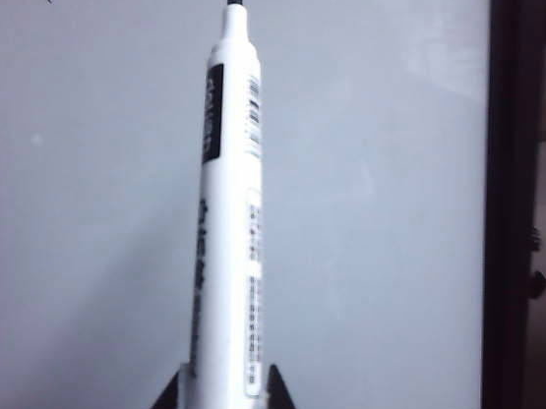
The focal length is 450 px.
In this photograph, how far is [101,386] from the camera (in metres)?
0.542

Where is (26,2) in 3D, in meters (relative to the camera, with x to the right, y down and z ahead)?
(-0.212, -0.174, 0.384)

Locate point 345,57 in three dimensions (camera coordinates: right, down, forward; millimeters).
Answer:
(60, -122, 369)

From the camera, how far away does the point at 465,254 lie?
424 millimetres

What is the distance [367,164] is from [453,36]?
122mm

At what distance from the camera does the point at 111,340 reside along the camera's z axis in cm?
51.2

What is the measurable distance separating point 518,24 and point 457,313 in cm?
27.0

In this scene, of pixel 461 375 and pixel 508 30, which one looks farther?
pixel 461 375

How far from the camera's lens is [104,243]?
1.516 ft

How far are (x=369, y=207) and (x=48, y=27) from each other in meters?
0.327

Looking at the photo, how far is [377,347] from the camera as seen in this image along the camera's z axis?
1.571ft

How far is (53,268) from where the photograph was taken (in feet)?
1.580

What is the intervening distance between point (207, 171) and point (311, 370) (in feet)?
1.461

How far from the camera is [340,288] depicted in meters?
0.454

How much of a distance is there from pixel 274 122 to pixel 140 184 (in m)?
0.146

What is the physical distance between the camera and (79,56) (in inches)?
15.60

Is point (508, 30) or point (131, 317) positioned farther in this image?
point (131, 317)

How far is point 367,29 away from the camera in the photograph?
360mm

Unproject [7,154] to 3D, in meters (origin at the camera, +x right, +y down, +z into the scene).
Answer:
(-0.260, -0.049, 0.440)

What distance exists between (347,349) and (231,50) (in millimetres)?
428
